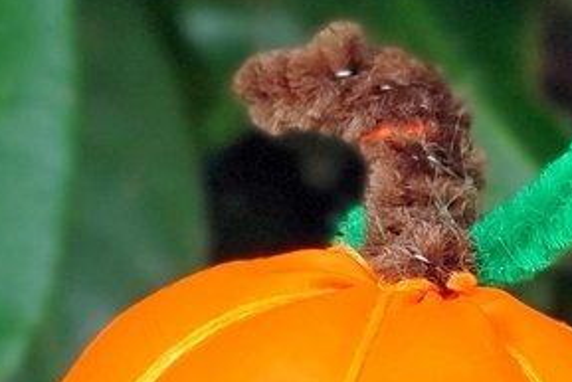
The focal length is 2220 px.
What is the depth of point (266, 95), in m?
0.23
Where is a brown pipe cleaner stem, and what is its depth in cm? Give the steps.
Pixel: (386, 139)
Edges: (301, 46), (476, 270)
Size in pixels = √((476 − 301)² + (270 − 46)²) = 284 px
True size ≈ 2.9 cm
Depth = focal length × true size / size in pixels = 2220 × 2.9 / 284 = 22.7 cm
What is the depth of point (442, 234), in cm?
22.5
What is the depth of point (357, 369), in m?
0.21
